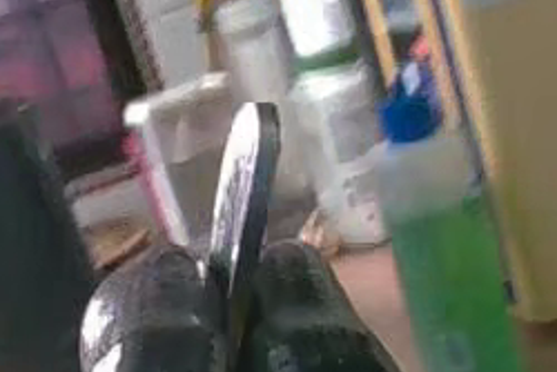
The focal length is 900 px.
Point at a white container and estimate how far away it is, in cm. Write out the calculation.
Location: (335, 112)
Endpoints: (326, 70), (363, 245)
Size in the image = √((363 − 326)² + (245 − 70)²) = 179 px
Physical size ≈ 17.6 cm
Distance from the camera = focal length × physical size ÷ size in the image = 900 × 17.6 ÷ 179 = 88.5 cm
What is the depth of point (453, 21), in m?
0.546
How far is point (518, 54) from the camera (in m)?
0.549
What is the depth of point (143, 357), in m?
0.071
